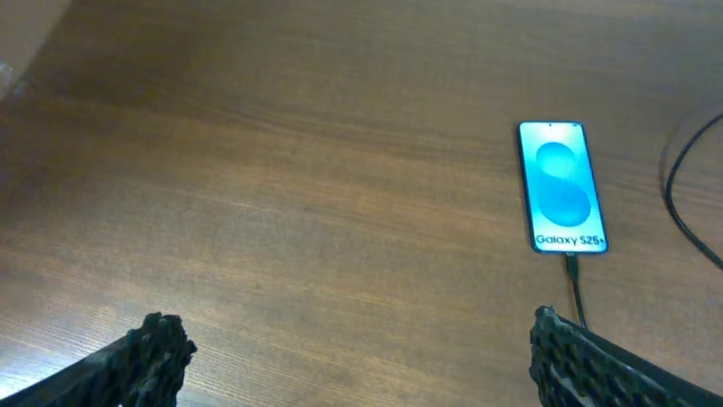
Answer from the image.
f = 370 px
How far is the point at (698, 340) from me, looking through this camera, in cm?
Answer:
Around 34.5 cm.
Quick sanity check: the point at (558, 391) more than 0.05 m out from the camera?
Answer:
Yes
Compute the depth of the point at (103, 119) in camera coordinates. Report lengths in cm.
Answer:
45.6 cm, roughly.
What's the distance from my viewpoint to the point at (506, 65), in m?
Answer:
0.472 m from the camera.
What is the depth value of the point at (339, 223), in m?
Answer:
Its depth is about 0.398 m.
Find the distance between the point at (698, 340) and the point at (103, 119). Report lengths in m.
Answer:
I'd say 0.695 m.
